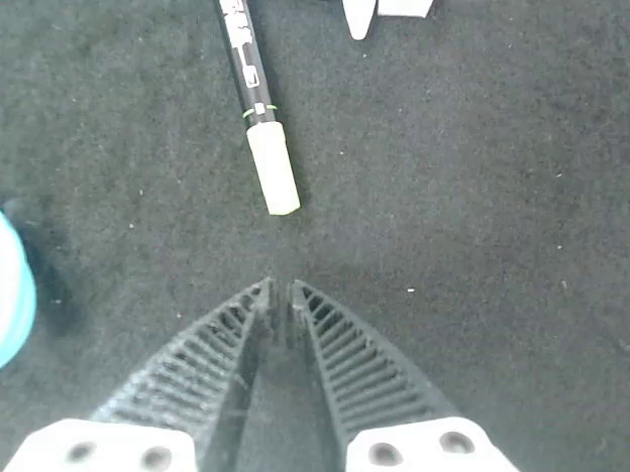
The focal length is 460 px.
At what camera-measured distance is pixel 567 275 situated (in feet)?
0.473

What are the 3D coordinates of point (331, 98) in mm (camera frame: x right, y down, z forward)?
(5, -43, 143)

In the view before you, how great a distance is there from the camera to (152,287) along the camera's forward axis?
13.9cm

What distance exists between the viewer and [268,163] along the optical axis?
13.3 centimetres

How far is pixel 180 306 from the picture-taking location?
13.9cm

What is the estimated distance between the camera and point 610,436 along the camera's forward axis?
14.3 centimetres

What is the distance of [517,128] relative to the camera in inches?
5.72

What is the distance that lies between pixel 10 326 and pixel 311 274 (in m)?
0.082

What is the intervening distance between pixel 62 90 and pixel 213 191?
56mm

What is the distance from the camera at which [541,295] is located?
14.4 cm

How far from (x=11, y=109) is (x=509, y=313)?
166 mm

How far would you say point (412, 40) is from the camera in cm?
14.5

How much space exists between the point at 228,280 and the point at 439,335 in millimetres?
67

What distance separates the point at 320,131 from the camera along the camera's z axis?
0.469 feet

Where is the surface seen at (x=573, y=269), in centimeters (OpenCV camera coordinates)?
(8.1, 1.0, 14.4)

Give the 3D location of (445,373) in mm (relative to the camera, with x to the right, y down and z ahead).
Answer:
(40, 42, 142)

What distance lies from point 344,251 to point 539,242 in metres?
0.061

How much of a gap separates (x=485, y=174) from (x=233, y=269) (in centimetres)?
8.4
